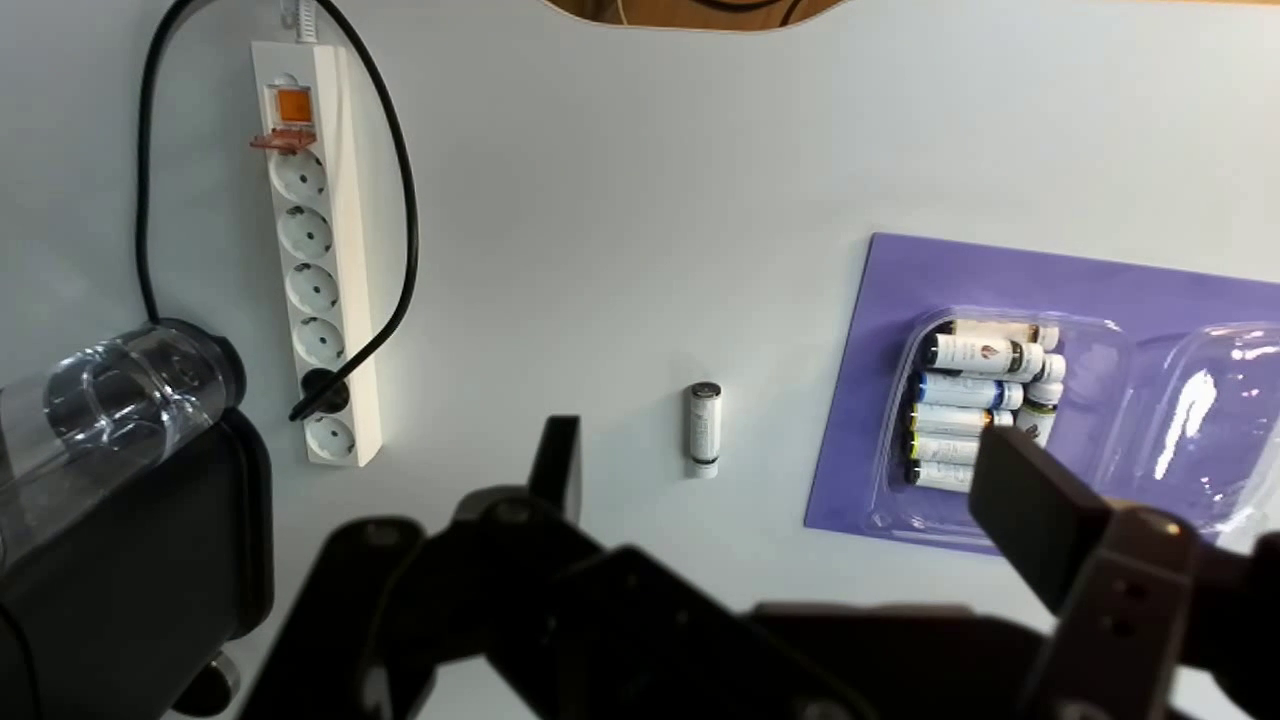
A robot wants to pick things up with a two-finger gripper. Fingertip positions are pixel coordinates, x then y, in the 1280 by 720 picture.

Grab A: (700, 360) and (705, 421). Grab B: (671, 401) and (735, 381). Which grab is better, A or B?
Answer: B

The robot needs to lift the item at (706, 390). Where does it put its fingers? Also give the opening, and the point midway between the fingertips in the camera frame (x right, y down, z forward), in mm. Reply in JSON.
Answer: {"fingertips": [[678, 428], [730, 430]], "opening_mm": 42, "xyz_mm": [49, 53, 595]}

